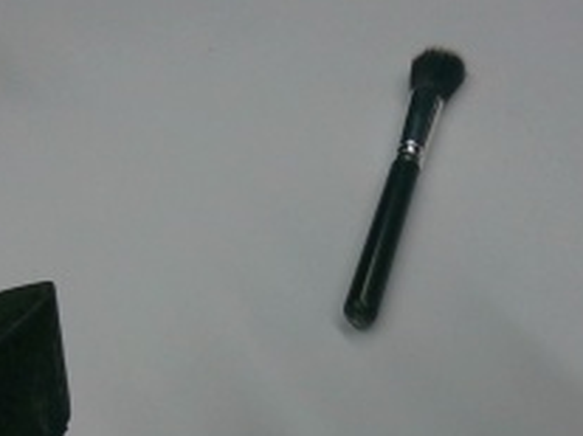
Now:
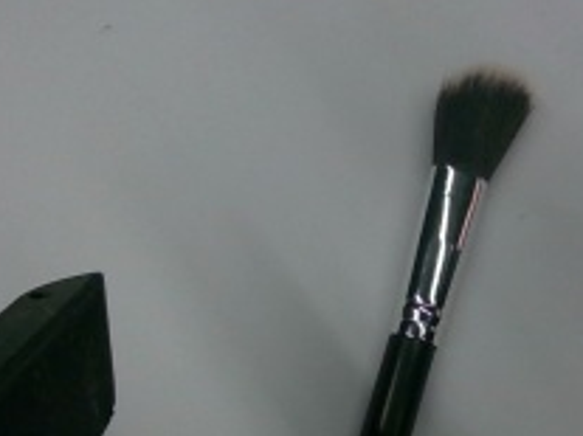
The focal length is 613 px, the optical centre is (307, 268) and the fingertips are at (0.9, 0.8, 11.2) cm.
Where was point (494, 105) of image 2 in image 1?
[444, 61]
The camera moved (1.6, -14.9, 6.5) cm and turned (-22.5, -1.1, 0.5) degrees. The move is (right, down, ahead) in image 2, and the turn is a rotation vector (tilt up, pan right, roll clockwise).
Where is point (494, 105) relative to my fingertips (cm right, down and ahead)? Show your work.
In image 1: (444, 61)
Lens distortion: small
Without the rotation = (444, 61) rotated by (22.5, 1.1, -0.5) degrees = (490, -272)
Parallax in y = -272 - 105 = -377 px
Pixels from centre = -272 - 268 = -540 px
Depth = (focal length * move down - pixels from centre * move ahead) / parallax = (613 * (-14.9) - (-540) * 6.5) / (-377) = (-9133.7 - (-3510)) / (-377) = -5623.7 / (-377) = 14.9 cm
Right of the camera = (x - centre x) * depth / focal length = (494 - 307) * 14.9 / 613 = 4.5 cm
Down from the camera = (y - centre y) * depth / focal length = (105 - 268) * 14.9 / 613 = -4.0 cm
From the fingertips = (right, down, depth) - fingertips = (4.5, -4.0, 14.9) - (0.9, 0.8, 11.2) = (3.6, -4.8, 3.7) cm
Between the fingers? no
